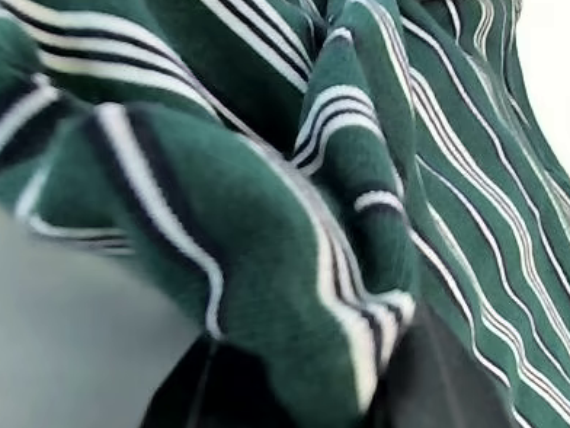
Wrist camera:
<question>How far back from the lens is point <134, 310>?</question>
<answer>9.5 cm</answer>
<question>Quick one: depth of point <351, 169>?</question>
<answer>7.7 cm</answer>
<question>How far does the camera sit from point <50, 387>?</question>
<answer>8.7 cm</answer>
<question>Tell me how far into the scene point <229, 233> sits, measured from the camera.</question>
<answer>6.2 cm</answer>
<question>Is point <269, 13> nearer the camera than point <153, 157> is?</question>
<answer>no</answer>
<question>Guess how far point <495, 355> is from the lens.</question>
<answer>12.6 cm</answer>
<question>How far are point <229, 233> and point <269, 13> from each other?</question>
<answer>6.9 cm</answer>
